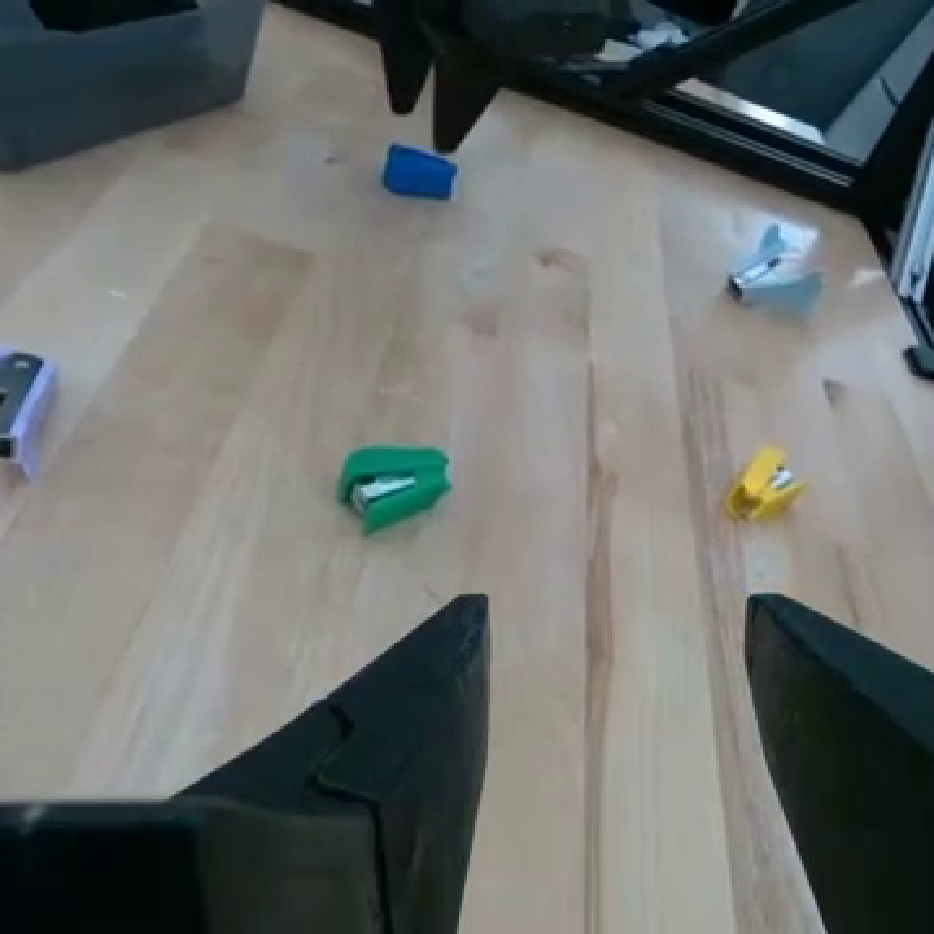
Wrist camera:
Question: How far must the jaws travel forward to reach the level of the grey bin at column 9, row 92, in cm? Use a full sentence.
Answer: The forward offset of the grey bin at column 9, row 92 from the gripper's fingertips along the approach axis is 28.0 cm.

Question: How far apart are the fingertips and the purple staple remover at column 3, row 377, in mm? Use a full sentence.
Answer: The gap from the gripper tips to the purple staple remover at column 3, row 377 is around 250 mm.

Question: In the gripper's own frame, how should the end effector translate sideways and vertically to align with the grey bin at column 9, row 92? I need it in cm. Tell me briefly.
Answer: Shift 23.0 cm left and 8.7 cm up.

